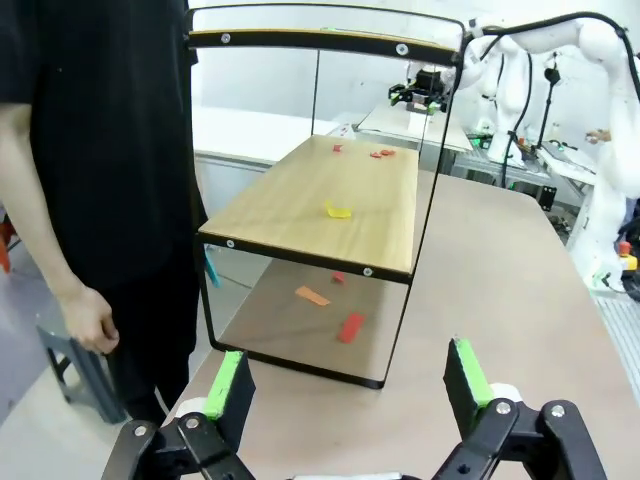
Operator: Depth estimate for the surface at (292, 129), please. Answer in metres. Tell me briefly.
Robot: Around 1.317 m.
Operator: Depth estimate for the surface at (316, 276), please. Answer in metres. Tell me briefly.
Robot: Around 0.549 m.
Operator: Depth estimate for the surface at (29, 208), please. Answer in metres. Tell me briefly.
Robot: Around 0.352 m.
